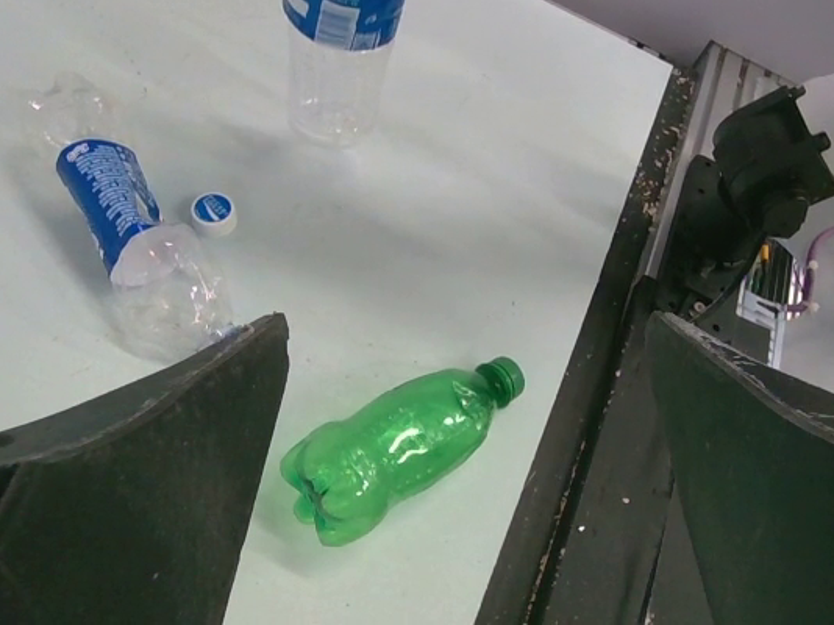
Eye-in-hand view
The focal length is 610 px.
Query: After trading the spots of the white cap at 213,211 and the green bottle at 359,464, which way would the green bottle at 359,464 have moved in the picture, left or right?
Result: Left.
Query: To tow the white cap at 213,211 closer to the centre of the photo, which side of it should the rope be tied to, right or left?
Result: Right.
